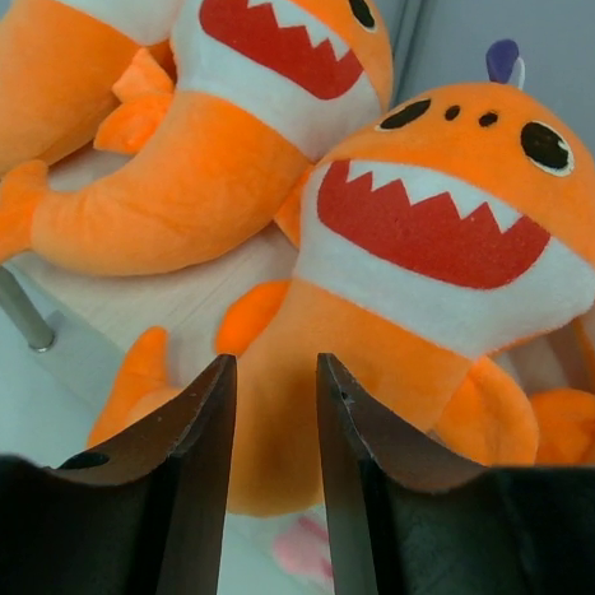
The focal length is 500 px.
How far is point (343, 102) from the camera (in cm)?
22.6
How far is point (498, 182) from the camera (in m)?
0.159
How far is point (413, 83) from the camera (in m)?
0.600
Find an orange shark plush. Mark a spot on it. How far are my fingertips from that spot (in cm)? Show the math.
Where the fingertips would meet: at (275, 361), depth ≈ 14.9 cm
Orange shark plush: at (456, 235), depth ≈ 15.8 cm
Ahead = object depth - fingertip depth = 15.8 - 14.9 = 0.9 cm
Right of the fingertips ≈ 5.7 cm
Down from the fingertips ≈ -3.9 cm
Distance = sqrt(ahead^2 + right^2 + down^2) = sqrt(0.9^2 + 5.7^2 + (-3.9)^2) = 7.0 cm
